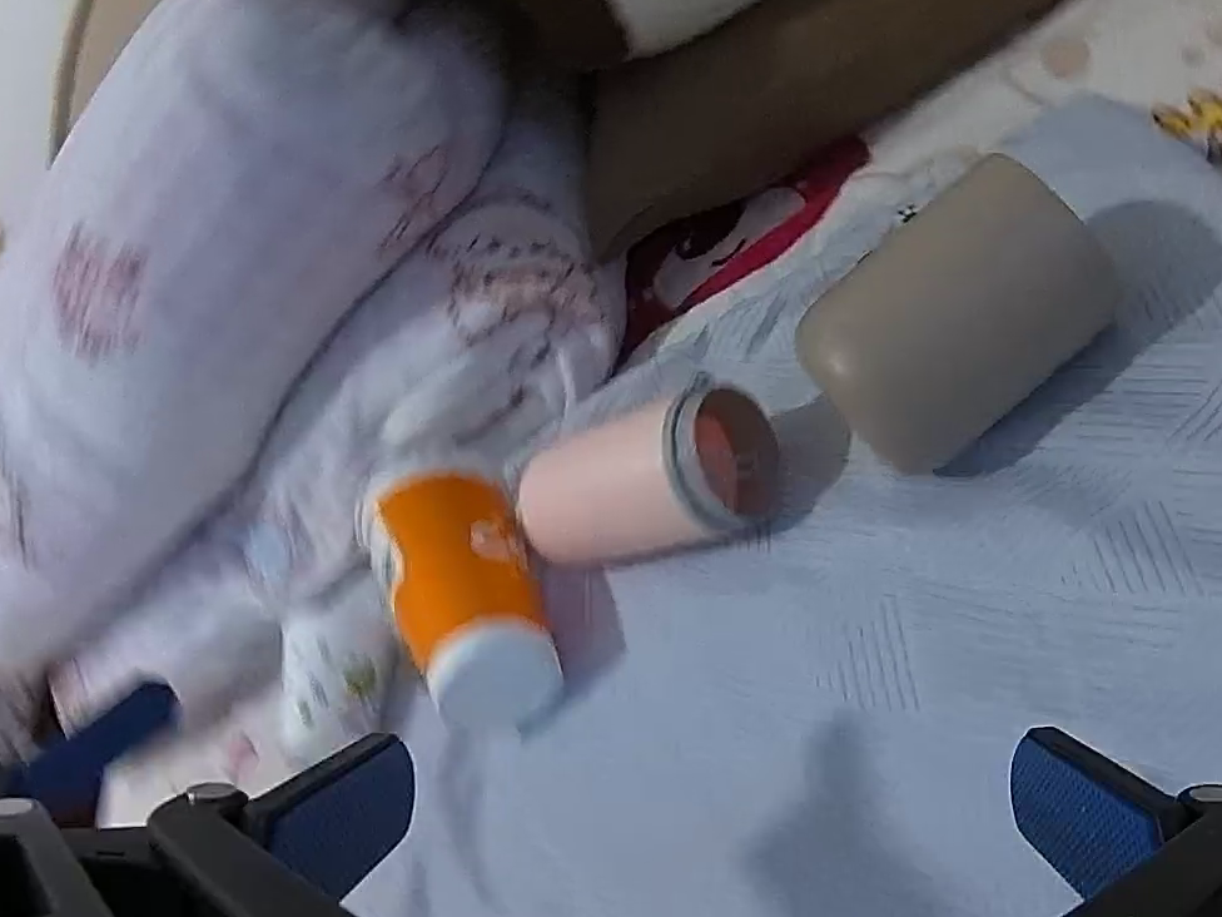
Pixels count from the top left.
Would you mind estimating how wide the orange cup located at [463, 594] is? about 7.1 centimetres
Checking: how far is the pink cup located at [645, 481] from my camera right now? about 36.5 centimetres
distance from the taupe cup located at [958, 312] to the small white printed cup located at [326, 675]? about 37.3 centimetres
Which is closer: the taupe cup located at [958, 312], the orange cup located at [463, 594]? the taupe cup
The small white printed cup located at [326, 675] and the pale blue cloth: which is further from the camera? the small white printed cup
